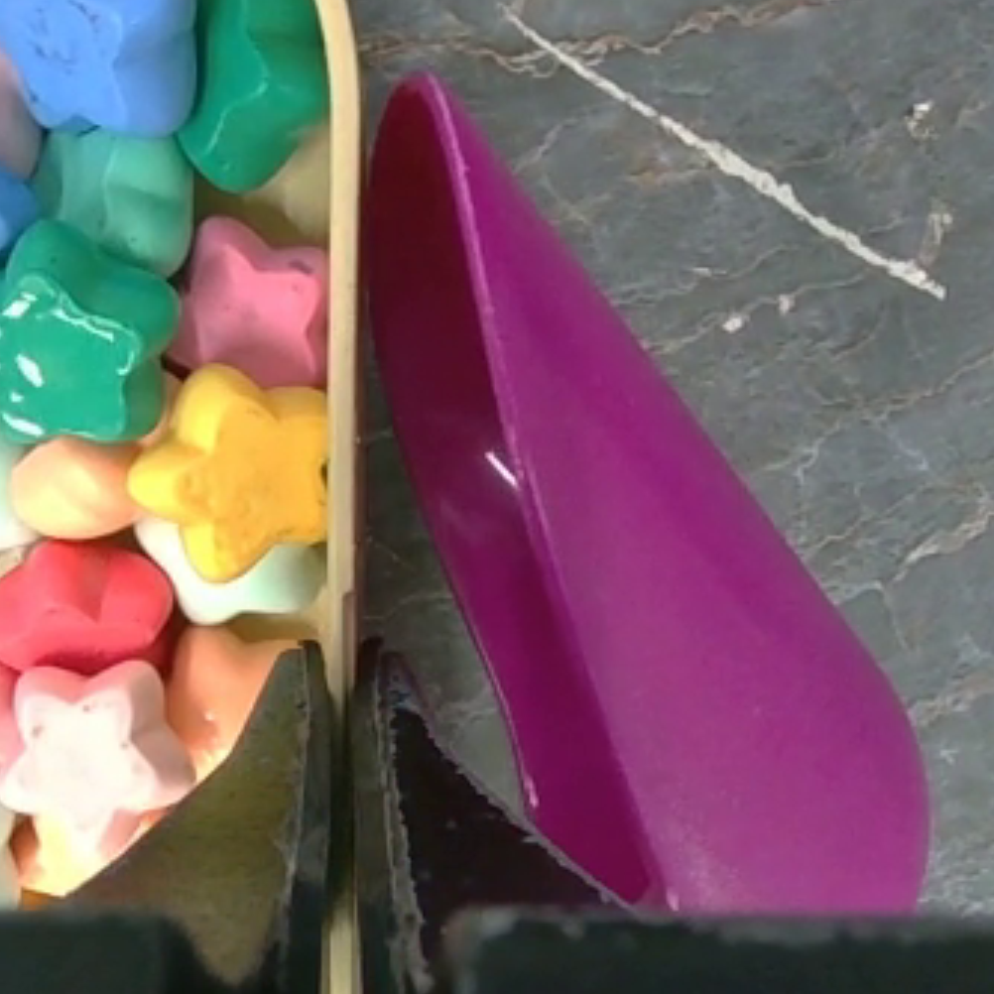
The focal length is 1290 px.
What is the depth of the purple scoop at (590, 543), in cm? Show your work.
Real size ≈ 4.0 cm
Edge pixels: (474, 630), (716, 451)
Size in the image = sqrt((716 - 474)^2 + (630 - 451)^2) = 301 px
Depth = focal length * real size / size in the image = 1290 * 4.0 / 301 = 17.1 cm
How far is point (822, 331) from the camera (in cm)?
17.1
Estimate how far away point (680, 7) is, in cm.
16.2
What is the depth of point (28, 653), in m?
0.149
